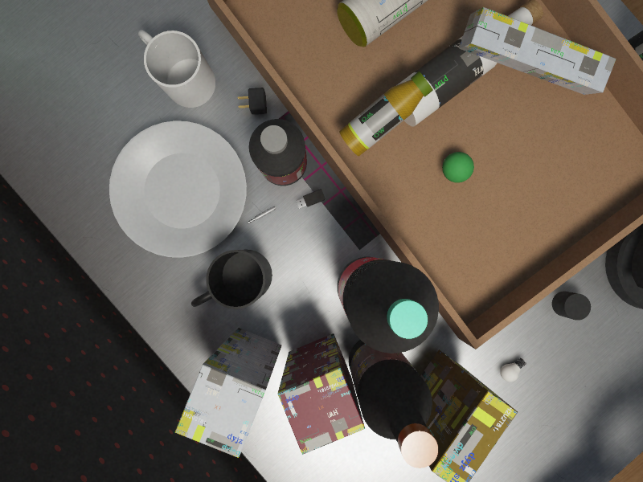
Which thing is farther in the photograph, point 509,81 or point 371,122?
point 509,81

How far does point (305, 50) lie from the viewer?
0.69m

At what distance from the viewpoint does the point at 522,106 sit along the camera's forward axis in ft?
2.28

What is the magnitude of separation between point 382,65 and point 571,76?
249 millimetres

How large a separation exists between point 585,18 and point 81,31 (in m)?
0.70

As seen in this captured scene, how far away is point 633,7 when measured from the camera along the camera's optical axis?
1.34 m

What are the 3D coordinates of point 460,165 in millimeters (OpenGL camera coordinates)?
(188, 103, -649)

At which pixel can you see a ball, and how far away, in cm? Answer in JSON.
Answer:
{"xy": [458, 167], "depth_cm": 65.0}

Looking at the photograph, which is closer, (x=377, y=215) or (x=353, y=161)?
(x=377, y=215)

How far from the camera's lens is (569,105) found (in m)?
0.69

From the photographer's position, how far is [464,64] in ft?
2.08

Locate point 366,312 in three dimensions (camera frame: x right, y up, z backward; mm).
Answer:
(41, -64, -429)

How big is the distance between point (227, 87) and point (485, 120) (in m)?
0.38

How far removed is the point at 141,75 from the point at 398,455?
661mm

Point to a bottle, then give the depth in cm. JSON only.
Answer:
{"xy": [388, 304], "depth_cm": 40.4}

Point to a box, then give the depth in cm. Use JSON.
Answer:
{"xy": [229, 392], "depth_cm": 47.1}

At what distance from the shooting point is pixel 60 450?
1.443 feet

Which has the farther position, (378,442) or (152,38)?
(378,442)

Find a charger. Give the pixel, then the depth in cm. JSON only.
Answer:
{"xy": [255, 101], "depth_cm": 66.5}

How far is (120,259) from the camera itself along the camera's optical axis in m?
0.69

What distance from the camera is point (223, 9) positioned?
2.032 feet
